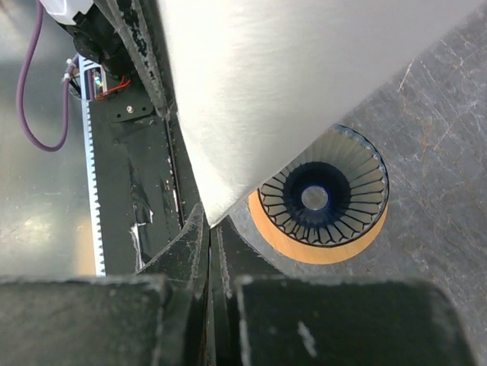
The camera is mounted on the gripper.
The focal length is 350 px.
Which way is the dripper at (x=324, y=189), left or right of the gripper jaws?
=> right
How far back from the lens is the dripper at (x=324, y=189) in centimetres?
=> 33 cm
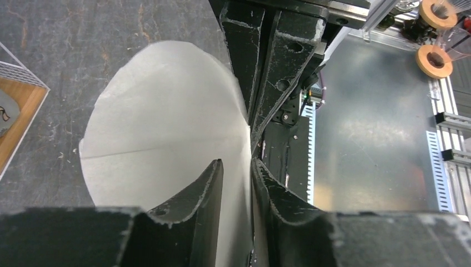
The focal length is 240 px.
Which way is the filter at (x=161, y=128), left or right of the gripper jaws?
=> left
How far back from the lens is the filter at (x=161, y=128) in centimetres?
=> 19 cm
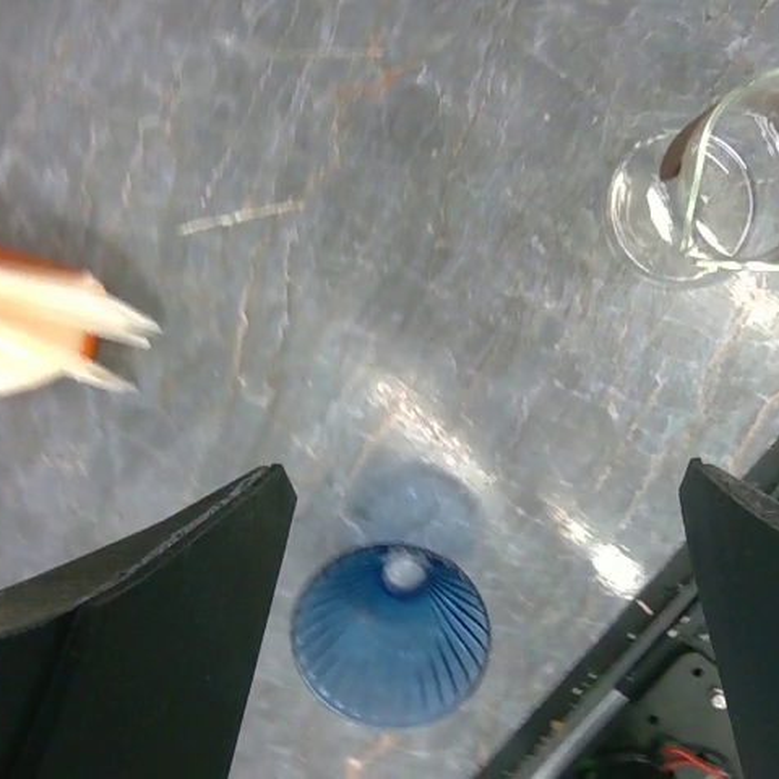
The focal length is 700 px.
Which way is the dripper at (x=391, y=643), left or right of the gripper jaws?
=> left
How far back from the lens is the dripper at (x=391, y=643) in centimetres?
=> 34 cm
